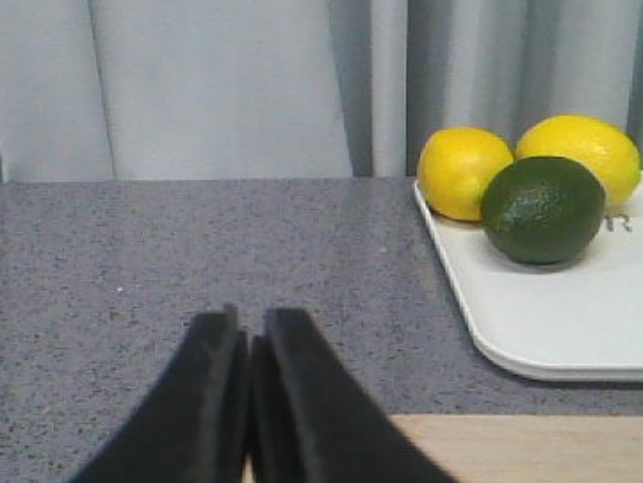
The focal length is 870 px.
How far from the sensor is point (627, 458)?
1.236 feet

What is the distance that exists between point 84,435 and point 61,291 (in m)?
0.14

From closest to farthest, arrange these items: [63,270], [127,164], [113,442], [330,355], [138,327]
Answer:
1. [113,442]
2. [330,355]
3. [138,327]
4. [63,270]
5. [127,164]

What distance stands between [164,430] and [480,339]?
38.6 cm

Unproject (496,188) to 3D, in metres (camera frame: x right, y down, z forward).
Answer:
(0.106, -0.033, 0.546)

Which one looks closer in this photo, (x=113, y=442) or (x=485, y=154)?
(x=113, y=442)

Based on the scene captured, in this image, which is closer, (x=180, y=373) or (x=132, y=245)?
(x=180, y=373)

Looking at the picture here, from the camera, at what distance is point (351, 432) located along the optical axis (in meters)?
0.09

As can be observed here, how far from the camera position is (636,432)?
0.39 metres

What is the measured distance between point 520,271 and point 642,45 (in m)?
0.28

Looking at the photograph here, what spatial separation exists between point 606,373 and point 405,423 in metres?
0.12

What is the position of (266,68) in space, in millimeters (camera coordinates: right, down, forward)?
(-42, -132, 656)

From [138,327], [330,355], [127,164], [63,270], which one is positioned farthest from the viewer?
[127,164]

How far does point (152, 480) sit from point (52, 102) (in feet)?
2.01

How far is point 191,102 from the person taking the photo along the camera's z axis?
66.3 centimetres

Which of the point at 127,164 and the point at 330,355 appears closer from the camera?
the point at 330,355

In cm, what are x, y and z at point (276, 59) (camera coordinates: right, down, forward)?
(-3.3, -13.8, 65.4)

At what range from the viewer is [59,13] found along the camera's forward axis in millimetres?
616

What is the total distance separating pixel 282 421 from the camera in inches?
3.87

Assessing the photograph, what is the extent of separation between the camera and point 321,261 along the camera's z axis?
565 mm

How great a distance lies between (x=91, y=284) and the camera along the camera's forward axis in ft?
1.74

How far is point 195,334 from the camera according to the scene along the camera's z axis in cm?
11.4
